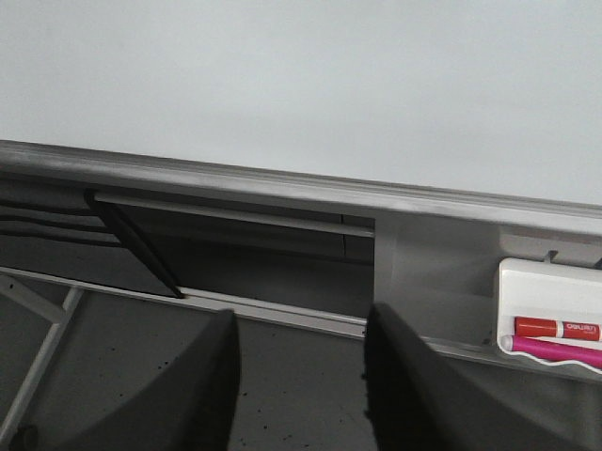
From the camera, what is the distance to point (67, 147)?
0.357 m

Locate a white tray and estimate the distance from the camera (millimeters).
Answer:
[555,329], 390 millimeters

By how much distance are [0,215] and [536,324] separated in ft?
1.947

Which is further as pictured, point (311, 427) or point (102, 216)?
point (311, 427)

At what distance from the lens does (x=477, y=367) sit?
101.6 cm

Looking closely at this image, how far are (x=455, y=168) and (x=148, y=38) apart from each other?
0.704ft

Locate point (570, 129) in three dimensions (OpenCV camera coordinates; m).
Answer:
(0.149, -0.049, 0.261)

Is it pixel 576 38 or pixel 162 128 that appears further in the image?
pixel 162 128

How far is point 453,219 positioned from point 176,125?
20.1 centimetres

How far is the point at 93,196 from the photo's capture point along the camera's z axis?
48.3 cm

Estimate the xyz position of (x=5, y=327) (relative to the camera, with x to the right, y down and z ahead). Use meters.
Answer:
(-0.759, 0.284, 1.177)

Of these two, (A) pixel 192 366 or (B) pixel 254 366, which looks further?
(B) pixel 254 366

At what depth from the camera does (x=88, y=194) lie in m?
0.481

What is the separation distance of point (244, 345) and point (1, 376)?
59.1 cm

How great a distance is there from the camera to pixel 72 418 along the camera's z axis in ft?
3.453

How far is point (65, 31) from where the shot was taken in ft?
1.032

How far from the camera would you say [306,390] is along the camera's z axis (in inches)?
40.41

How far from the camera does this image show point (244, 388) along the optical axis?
1045 millimetres
